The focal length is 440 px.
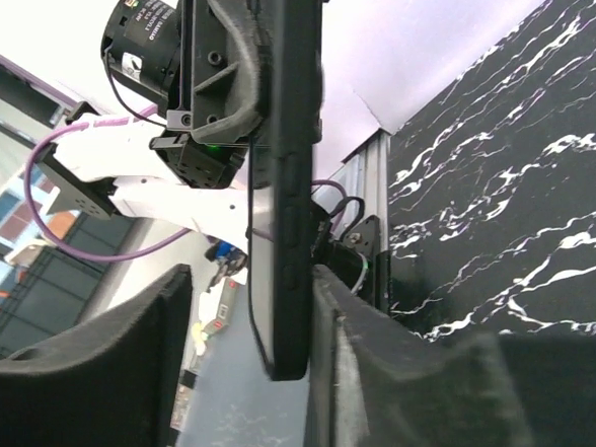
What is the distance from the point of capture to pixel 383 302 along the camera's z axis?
0.490 metres

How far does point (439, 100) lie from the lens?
62.8cm

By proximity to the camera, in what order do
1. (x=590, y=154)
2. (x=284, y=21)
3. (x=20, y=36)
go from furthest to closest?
(x=20, y=36) > (x=590, y=154) > (x=284, y=21)

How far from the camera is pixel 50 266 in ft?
7.055

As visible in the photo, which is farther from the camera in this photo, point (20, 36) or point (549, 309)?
point (20, 36)

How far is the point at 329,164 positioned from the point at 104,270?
1.888 metres

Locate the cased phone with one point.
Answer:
[287,175]

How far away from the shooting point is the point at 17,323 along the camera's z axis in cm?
194.9

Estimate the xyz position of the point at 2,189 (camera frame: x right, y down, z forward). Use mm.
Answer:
(-1837, -214, 2598)

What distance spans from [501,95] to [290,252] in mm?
478

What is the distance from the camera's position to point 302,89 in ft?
0.384

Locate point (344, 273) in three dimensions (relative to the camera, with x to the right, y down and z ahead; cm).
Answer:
(5.2, 5.7, 51.0)

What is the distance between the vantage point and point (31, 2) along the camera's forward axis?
63.2cm

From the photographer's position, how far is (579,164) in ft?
1.214

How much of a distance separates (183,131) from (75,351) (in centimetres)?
16.4

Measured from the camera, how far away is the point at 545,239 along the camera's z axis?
35.8 cm

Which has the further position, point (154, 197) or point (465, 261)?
point (154, 197)

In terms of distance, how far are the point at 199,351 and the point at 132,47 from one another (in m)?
0.720
